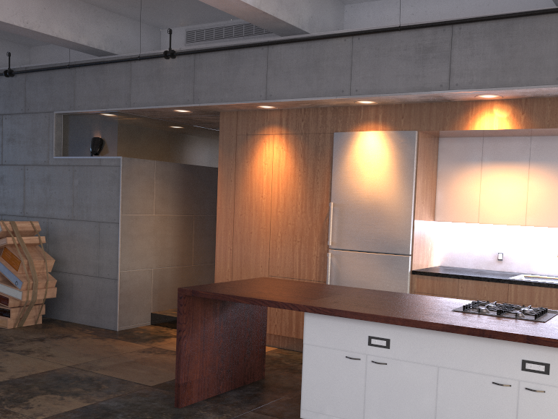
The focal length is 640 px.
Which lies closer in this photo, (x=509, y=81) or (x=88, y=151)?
(x=509, y=81)

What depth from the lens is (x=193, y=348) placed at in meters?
5.20

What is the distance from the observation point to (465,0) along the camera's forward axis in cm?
665

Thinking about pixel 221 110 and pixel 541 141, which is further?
pixel 221 110

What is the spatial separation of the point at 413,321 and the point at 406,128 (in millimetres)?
2914

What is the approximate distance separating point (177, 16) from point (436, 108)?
385cm

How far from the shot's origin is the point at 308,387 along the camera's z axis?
4541 mm

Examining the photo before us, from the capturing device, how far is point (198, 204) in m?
9.19

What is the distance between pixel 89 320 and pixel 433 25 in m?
5.55

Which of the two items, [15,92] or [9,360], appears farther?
[15,92]

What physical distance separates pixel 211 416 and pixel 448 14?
4699mm

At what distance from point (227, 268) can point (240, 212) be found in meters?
0.70

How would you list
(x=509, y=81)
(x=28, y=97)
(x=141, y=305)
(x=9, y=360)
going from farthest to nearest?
(x=28, y=97) → (x=141, y=305) → (x=9, y=360) → (x=509, y=81)

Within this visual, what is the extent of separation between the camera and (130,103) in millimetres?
7951

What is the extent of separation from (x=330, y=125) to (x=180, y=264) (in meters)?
3.22

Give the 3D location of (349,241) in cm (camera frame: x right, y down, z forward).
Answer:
(74, 34, 669)

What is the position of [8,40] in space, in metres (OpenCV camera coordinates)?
(-4.11, -2.57, 10.36)

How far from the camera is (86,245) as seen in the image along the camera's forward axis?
8.38 meters

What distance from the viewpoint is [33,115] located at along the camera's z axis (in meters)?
8.99

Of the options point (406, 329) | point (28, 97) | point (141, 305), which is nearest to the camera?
point (406, 329)

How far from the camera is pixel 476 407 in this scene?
3.84 metres

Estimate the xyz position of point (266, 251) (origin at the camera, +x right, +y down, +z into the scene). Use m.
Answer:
(-0.14, 0.49, 7.37)

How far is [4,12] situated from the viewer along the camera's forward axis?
7280 millimetres
